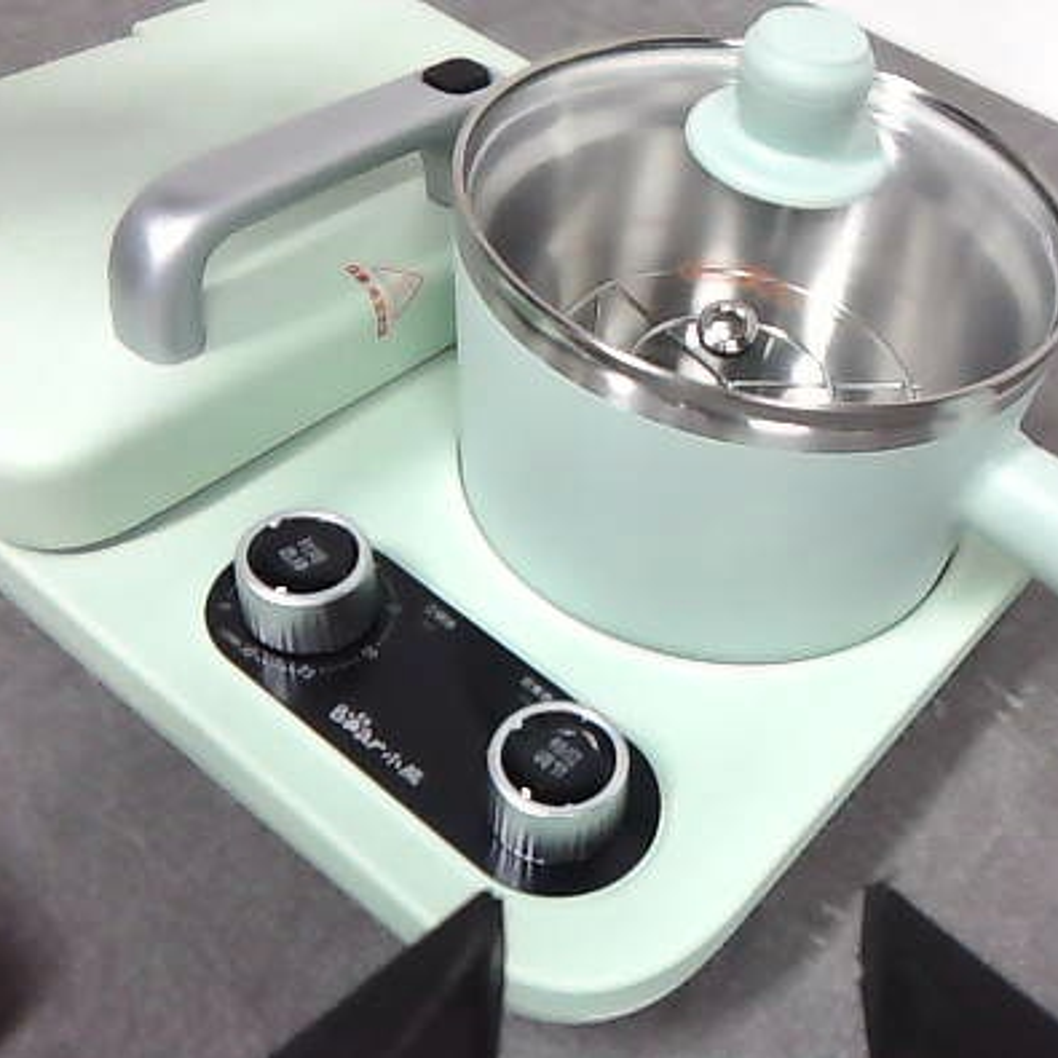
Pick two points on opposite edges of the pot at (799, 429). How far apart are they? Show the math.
True span ≈ 17.3 cm
Edge pixels: (595, 622), (920, 89)
Span in pixels = sqrt((920 - 595)^2 + (622 - 89)^2) = 624 px
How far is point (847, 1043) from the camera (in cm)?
32.4
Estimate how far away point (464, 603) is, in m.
0.33
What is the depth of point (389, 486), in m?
0.35
